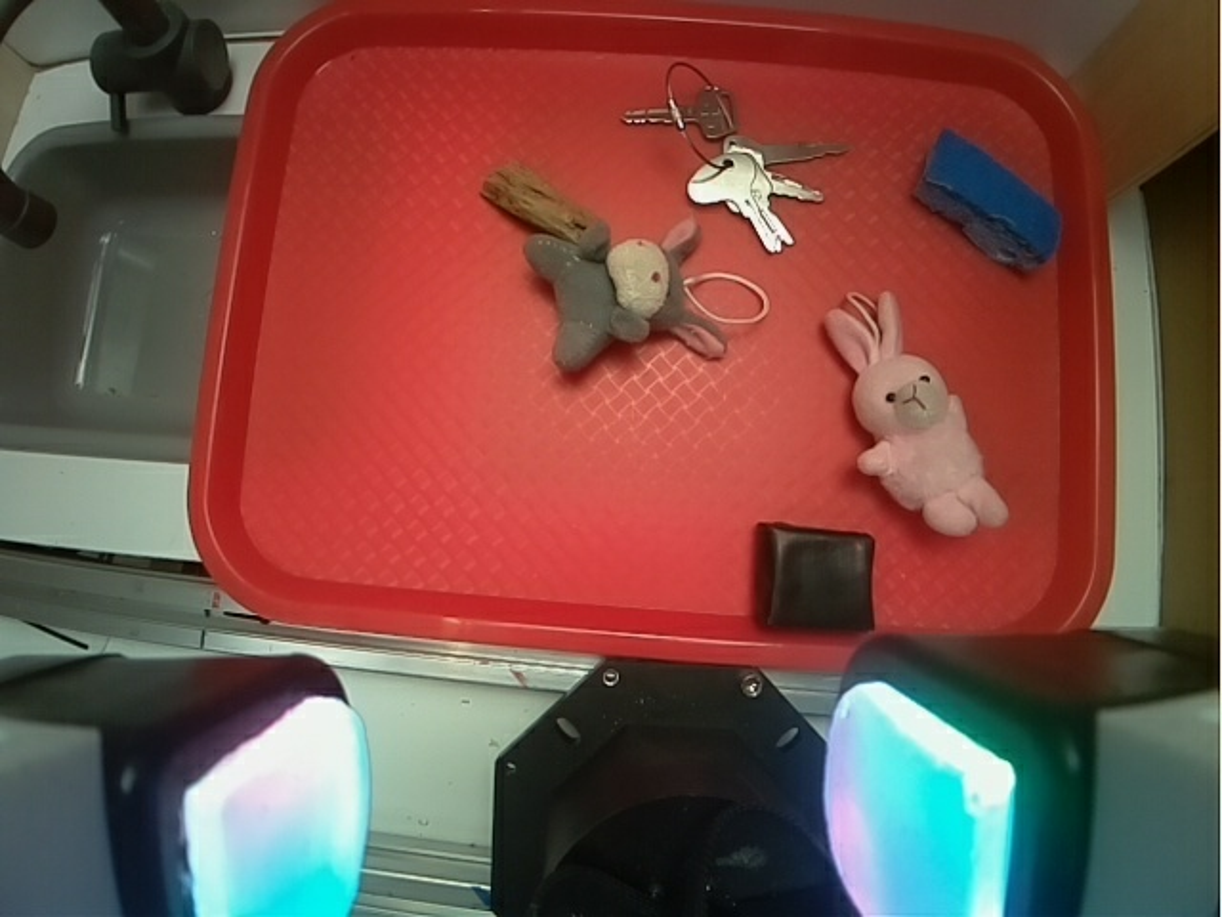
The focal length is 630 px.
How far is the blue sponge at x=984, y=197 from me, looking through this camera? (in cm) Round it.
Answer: About 28 cm
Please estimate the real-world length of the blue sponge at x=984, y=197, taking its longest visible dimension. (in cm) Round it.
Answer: About 7 cm
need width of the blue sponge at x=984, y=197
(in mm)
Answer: About 35 mm
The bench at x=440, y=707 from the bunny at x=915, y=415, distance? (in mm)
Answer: About 249 mm
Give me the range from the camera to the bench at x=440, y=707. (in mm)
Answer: About 293 mm
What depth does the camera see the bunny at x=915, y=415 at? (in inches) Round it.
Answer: About 10 in
